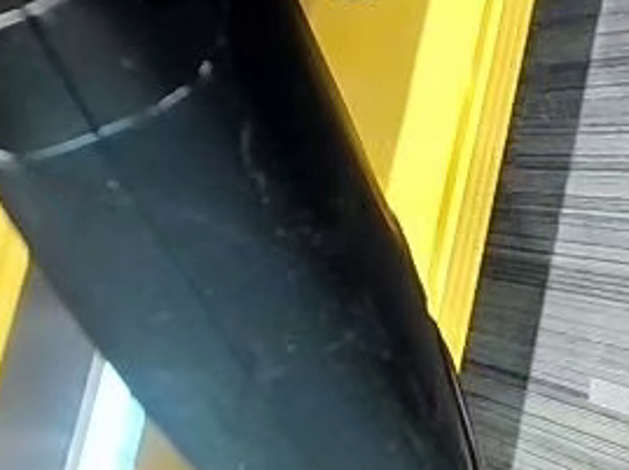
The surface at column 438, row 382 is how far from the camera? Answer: 81 millimeters
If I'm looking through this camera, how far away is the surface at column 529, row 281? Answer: 813 millimeters
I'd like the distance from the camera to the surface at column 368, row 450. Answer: 76 millimeters
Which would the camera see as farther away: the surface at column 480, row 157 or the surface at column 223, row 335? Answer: the surface at column 480, row 157
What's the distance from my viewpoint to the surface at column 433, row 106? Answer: 577 millimeters
